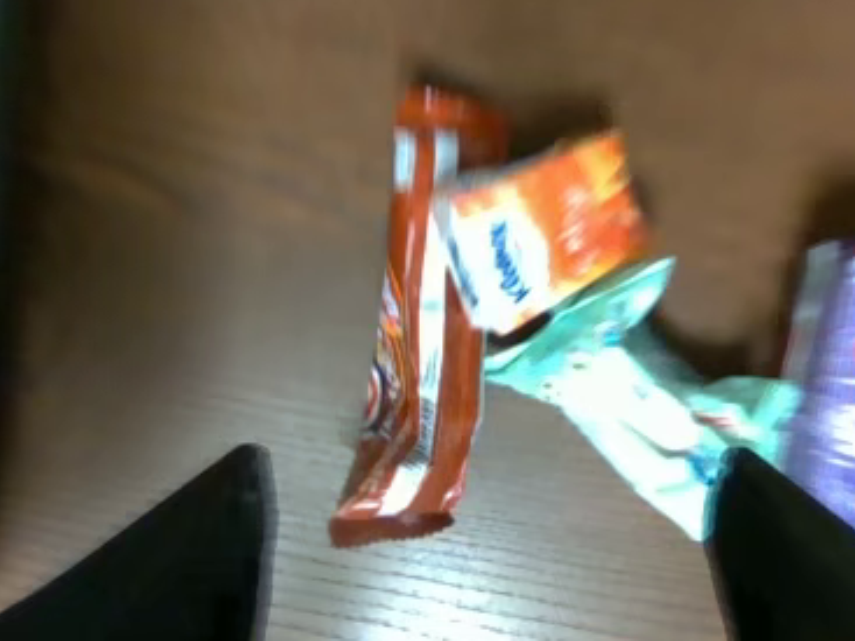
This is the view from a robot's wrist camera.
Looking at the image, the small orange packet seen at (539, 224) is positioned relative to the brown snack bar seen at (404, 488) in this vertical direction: up.
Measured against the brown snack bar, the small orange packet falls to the right in the image.
